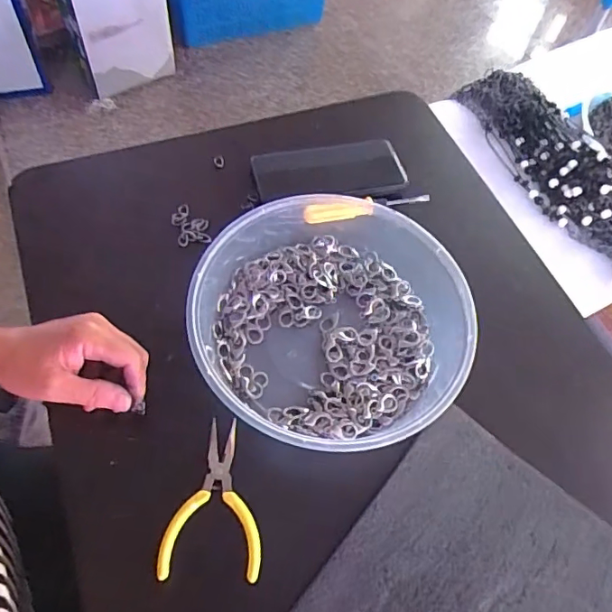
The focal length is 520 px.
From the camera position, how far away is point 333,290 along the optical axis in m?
0.505

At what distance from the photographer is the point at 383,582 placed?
38.1cm

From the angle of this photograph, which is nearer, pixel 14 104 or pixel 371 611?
pixel 371 611

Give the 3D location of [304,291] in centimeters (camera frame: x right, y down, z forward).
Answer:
(-0.1, -1.4, 49.8)

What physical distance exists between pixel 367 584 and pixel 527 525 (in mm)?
136

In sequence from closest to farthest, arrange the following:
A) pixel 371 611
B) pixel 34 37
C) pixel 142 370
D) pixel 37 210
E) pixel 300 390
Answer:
pixel 371 611 → pixel 142 370 → pixel 300 390 → pixel 37 210 → pixel 34 37

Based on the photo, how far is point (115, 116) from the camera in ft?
5.439

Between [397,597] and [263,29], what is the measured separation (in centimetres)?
188.0

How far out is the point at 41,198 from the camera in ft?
1.721

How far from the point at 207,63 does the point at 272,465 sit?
5.581 feet

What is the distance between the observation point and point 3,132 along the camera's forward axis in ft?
5.144

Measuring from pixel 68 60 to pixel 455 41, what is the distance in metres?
1.394

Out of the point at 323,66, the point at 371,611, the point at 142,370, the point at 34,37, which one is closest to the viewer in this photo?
the point at 371,611

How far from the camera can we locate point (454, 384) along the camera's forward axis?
41.4 cm

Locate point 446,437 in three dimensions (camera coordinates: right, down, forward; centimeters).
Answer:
(11.7, 10.9, 43.1)

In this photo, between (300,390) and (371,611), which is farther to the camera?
(300,390)

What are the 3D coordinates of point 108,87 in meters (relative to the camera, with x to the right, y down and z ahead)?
(-0.619, -0.687, 1.623)

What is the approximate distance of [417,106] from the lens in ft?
2.110

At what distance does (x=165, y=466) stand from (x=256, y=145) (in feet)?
1.166

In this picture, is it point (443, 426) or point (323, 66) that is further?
point (323, 66)

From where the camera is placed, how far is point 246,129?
0.602m

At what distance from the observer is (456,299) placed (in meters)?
0.469

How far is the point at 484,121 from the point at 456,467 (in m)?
0.468
